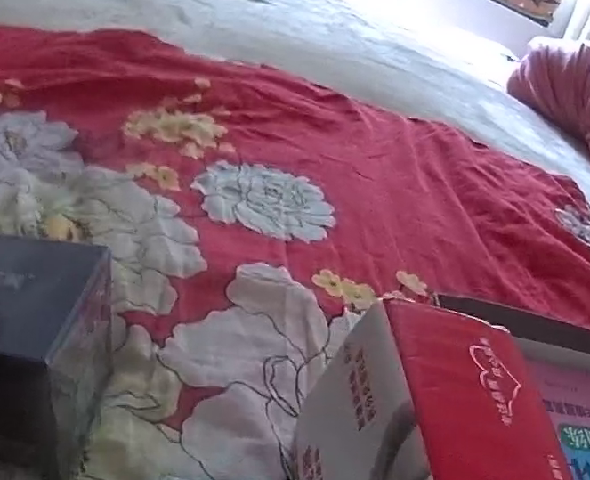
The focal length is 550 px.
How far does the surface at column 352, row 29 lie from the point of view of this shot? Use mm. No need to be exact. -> 1191 millimeters
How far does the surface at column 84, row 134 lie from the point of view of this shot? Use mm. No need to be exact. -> 433 millimeters
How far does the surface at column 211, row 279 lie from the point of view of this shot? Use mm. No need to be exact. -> 305 millimeters
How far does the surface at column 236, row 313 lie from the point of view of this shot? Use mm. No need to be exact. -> 286 millimeters
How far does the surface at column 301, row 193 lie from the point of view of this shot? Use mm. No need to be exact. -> 435 millimeters
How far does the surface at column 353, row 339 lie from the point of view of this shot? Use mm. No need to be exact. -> 192 millimeters
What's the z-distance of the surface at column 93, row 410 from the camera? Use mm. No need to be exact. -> 214 millimeters
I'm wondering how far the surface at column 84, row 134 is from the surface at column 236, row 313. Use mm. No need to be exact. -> 243 millimeters
